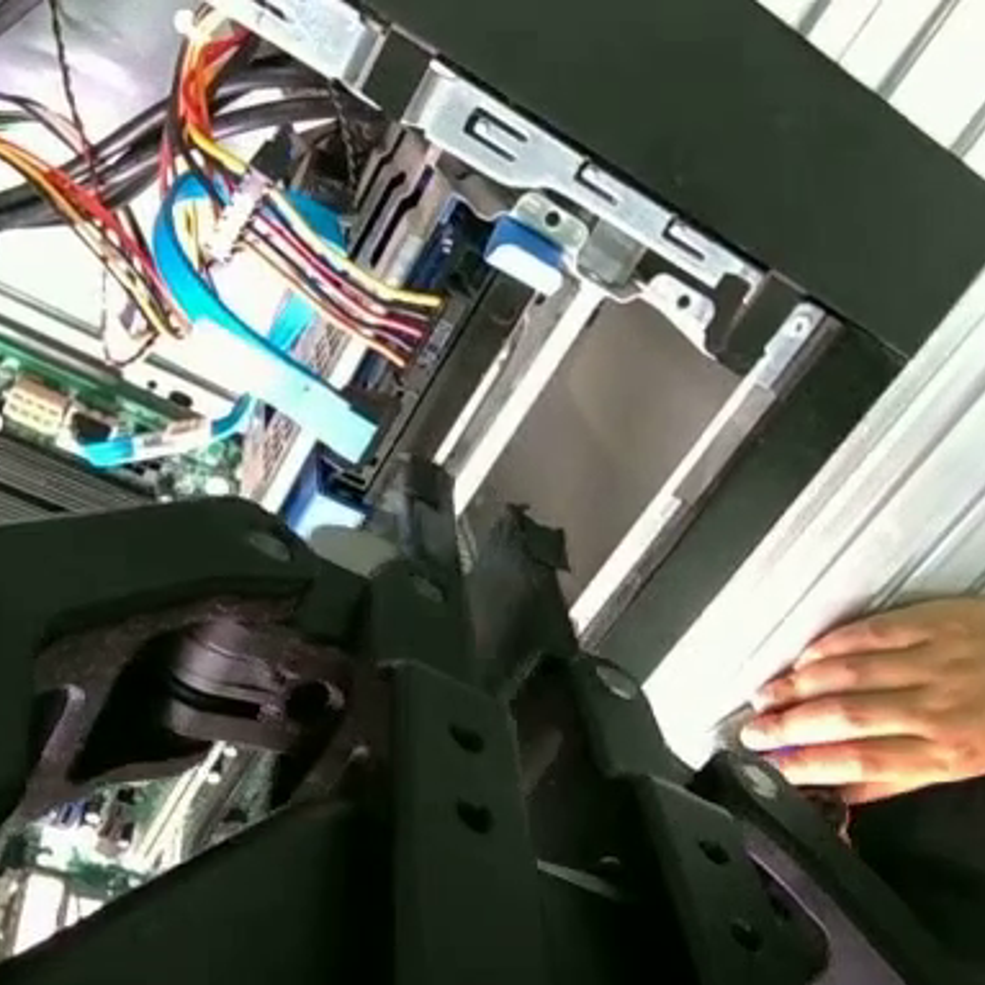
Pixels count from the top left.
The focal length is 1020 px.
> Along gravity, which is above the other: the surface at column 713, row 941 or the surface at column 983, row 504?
the surface at column 713, row 941
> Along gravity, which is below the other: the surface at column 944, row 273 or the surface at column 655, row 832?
the surface at column 944, row 273
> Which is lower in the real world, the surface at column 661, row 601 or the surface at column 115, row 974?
the surface at column 661, row 601
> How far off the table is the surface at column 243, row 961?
323 millimetres
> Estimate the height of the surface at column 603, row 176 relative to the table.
167 millimetres
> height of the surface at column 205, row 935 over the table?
322 millimetres
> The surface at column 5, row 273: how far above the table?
0 millimetres
